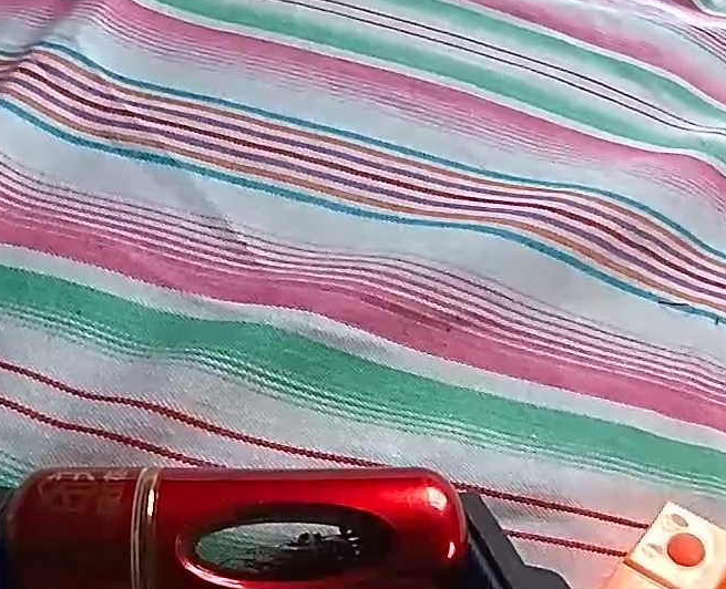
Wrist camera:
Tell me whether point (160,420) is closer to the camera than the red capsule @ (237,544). no
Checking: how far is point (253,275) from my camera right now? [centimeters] Somewhere near 15.4 cm.
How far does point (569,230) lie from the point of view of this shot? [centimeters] About 18.9 cm.
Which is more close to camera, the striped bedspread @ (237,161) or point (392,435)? Looks like point (392,435).
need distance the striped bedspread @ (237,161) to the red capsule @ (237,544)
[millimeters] My estimate is 108 mm.
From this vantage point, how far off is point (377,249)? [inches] Point (377,249) sits about 6.6 in away.
